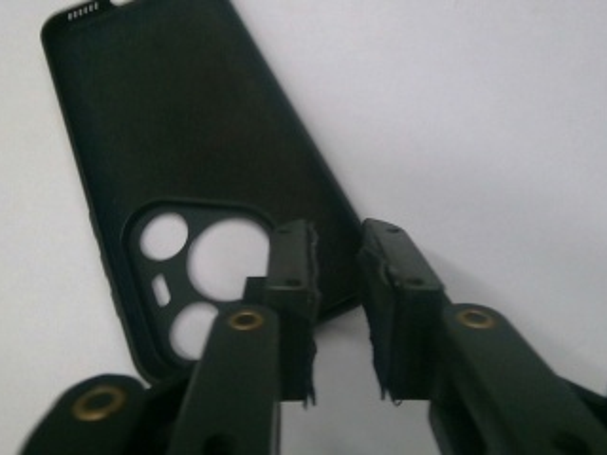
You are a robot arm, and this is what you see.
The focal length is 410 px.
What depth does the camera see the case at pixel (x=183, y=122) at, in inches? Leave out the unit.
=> 6.2
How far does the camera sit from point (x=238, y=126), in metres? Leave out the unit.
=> 0.156
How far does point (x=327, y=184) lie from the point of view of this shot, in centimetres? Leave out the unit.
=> 14.3
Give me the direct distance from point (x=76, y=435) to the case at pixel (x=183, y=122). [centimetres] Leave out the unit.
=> 12.8
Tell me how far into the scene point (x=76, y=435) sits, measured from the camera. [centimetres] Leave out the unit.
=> 4.9
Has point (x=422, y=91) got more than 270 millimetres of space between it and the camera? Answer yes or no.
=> No.
